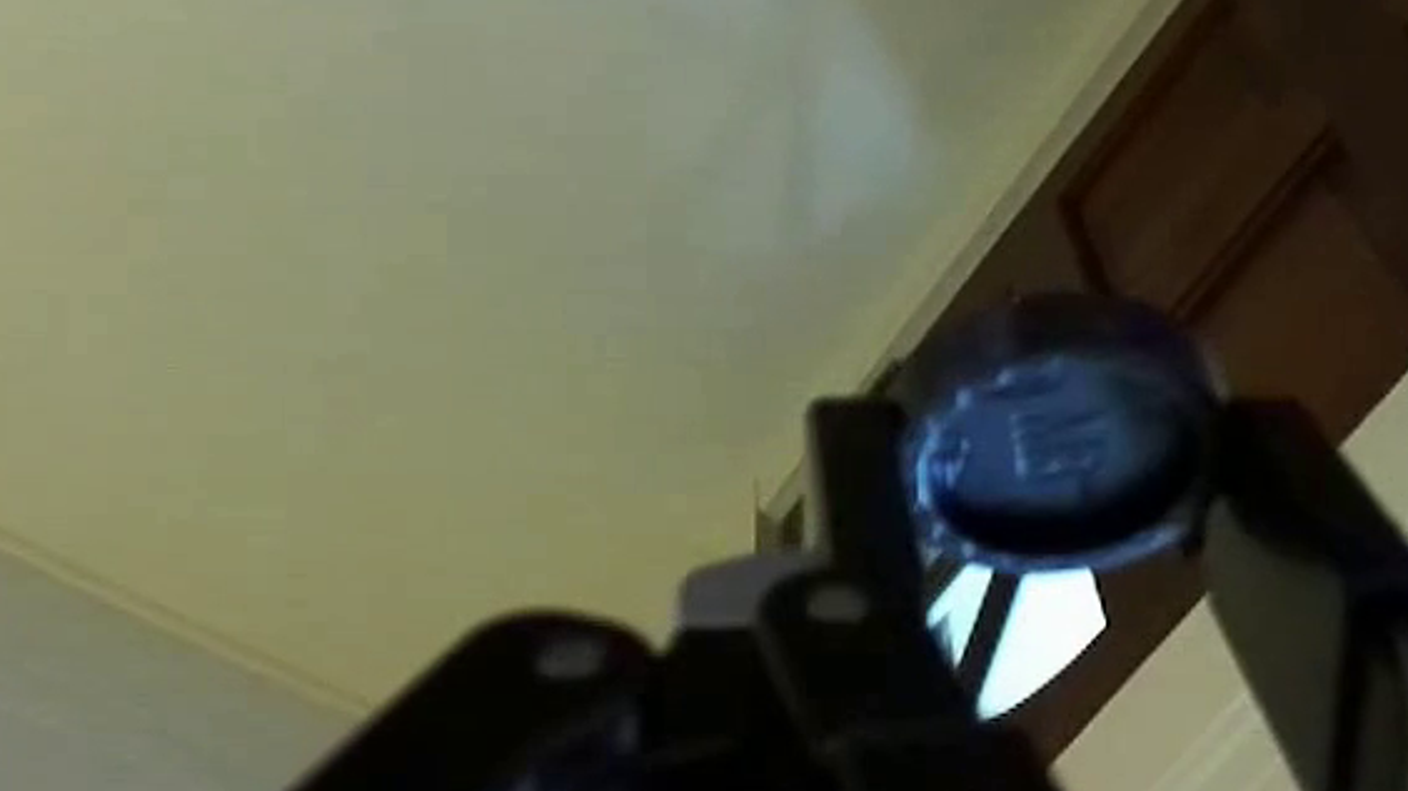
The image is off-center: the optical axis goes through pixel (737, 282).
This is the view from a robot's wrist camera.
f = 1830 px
Measured from the camera, what are the coordinates of the dark round disc along x right, y up, z forward? Please use inches. Answer: 1.1, -0.4, 6.3
